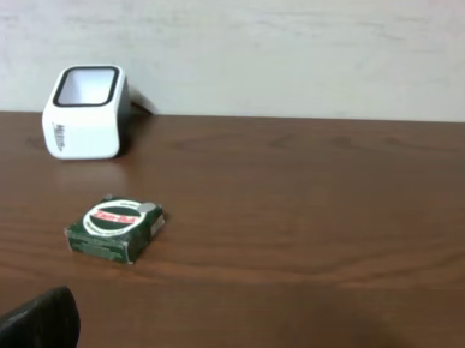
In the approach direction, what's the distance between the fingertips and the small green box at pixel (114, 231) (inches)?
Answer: About 8.2 in.
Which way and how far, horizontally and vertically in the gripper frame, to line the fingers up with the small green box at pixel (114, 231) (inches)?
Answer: Left by 5.3 in, down by 4.2 in.
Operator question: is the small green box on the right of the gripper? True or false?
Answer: False.
